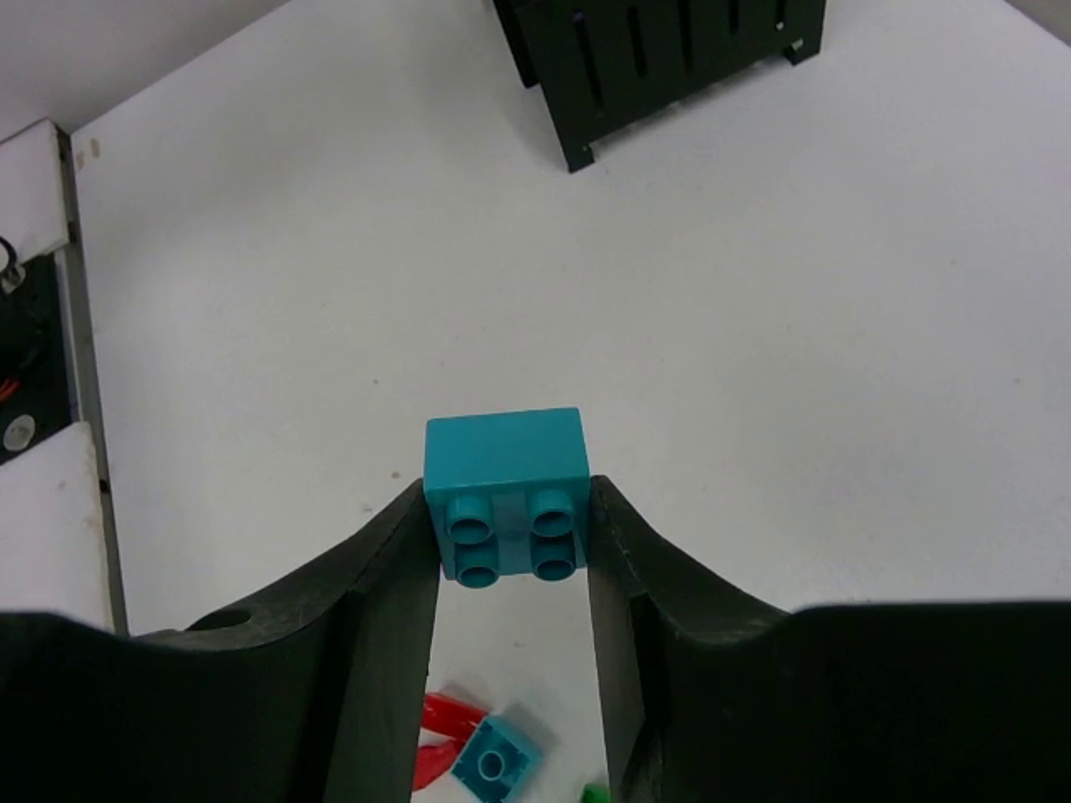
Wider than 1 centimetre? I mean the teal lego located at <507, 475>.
Yes.

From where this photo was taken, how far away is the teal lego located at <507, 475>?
12.7 centimetres.

